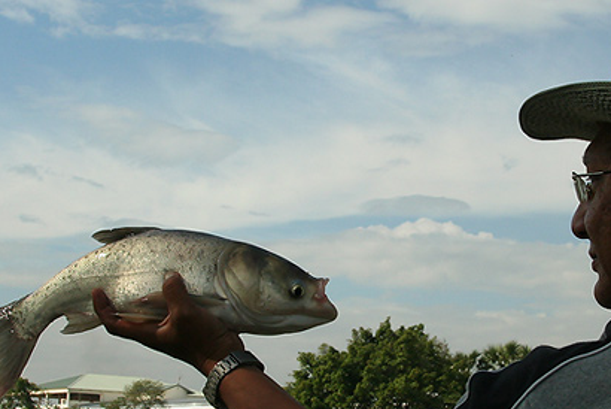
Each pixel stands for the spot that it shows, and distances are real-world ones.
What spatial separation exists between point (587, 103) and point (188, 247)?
92cm

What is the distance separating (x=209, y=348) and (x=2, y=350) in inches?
35.0

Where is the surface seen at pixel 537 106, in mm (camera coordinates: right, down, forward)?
(403, -170, 1887)

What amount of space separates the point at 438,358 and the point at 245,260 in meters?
50.1

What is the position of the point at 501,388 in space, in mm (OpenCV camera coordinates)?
(265, 249, 1459)

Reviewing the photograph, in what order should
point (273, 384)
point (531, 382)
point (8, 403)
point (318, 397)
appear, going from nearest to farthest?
point (531, 382) → point (273, 384) → point (318, 397) → point (8, 403)

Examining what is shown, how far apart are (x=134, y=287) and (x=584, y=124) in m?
0.98

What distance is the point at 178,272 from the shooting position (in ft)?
7.30

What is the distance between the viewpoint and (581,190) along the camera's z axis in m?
1.85

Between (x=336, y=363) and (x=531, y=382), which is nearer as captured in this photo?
(x=531, y=382)

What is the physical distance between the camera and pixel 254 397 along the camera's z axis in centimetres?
182

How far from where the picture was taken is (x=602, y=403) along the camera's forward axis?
136cm

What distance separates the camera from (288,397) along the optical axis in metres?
1.79

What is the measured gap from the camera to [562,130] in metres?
1.94

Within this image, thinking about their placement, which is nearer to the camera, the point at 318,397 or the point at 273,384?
the point at 273,384

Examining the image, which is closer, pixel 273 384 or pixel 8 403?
pixel 273 384

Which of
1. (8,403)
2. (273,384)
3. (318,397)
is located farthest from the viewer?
(8,403)

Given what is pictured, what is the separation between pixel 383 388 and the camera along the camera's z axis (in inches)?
1909

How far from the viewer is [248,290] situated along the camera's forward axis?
2282 millimetres

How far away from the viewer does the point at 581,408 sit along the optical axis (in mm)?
1374

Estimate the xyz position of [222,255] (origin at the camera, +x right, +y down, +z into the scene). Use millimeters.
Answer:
(-170, 107, 2295)

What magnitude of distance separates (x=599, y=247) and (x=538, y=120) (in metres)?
0.30
